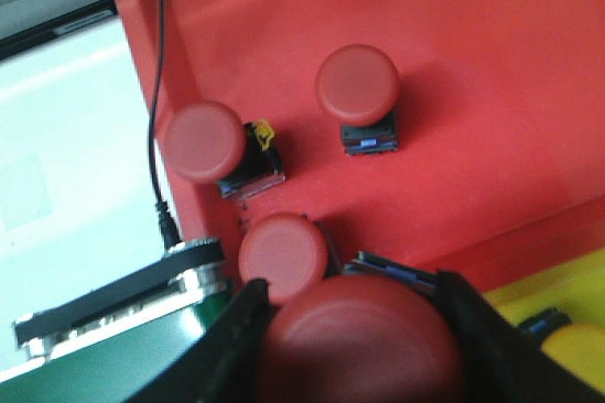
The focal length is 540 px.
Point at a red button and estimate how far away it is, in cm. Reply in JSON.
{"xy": [358, 77], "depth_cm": 24.6}
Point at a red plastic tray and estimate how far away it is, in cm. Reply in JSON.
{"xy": [544, 40], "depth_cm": 31.9}
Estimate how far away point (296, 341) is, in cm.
8.7
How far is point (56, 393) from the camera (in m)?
0.236
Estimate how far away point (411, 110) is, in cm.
31.8
